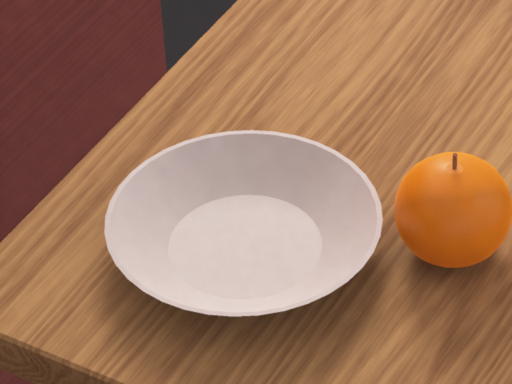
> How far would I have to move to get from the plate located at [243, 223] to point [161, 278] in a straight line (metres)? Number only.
0.067
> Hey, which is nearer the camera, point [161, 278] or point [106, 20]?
point [161, 278]
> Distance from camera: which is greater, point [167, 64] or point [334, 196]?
point [167, 64]
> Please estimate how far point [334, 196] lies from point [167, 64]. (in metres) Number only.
1.302
